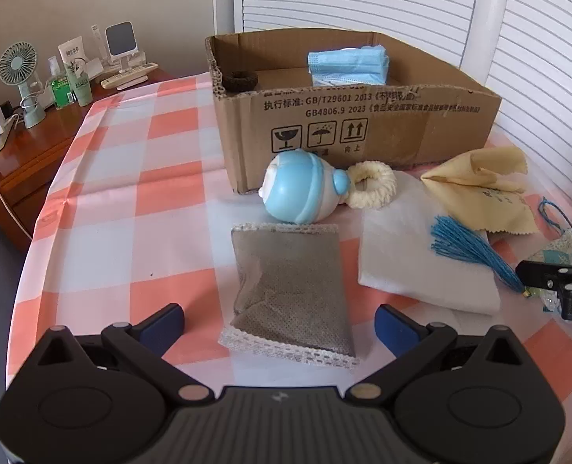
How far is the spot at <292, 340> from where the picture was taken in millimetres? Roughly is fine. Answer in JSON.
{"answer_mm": 127}

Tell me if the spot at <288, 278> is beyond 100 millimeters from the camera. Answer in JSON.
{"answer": true}

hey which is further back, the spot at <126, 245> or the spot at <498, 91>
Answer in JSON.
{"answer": "spot at <498, 91>"}

